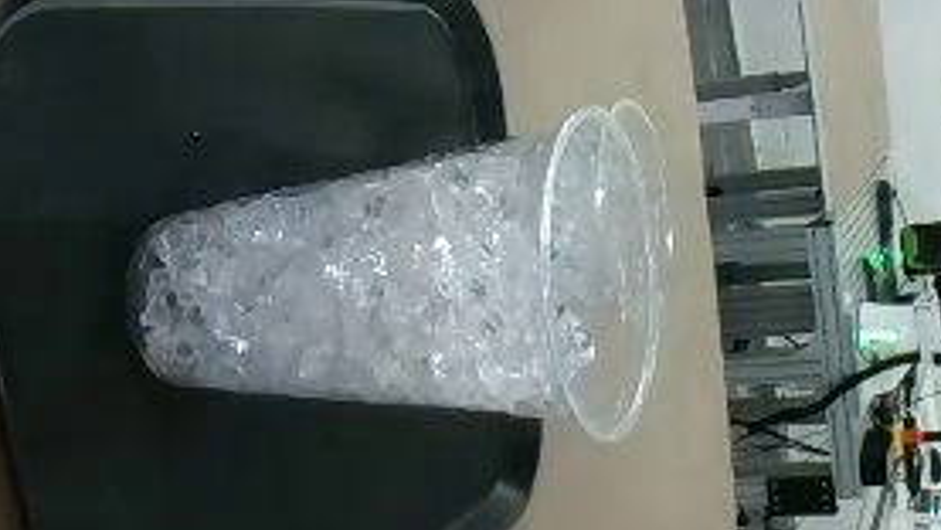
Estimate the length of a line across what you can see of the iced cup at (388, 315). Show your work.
Real size ~ 16.5 cm
Edge pixels: (147, 364), (666, 260)
Apparent size = sqrt((666 - 147)**2 + (364 - 260)**2) = 529 px
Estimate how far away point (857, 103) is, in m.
2.76
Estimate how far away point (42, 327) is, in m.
0.32
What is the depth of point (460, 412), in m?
0.57
